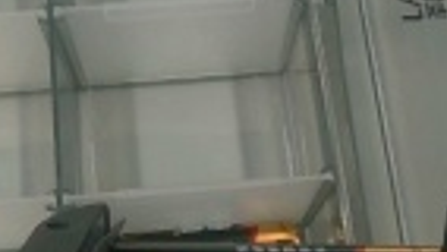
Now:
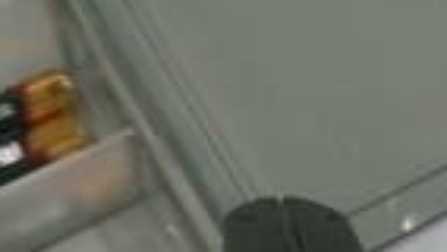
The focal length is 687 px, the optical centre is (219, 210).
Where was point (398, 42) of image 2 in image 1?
out of view
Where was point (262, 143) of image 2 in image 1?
out of view
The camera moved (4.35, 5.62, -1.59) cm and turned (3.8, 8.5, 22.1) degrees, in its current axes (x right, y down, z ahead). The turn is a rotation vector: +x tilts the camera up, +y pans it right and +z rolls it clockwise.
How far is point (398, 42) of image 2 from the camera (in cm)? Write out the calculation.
Same point in image 1: out of view, so can't triangulate
Depth ≈ 22.4 cm
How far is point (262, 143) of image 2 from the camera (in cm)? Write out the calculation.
Same point in image 1: out of view, so can't triangulate
Depth ≈ 20.9 cm
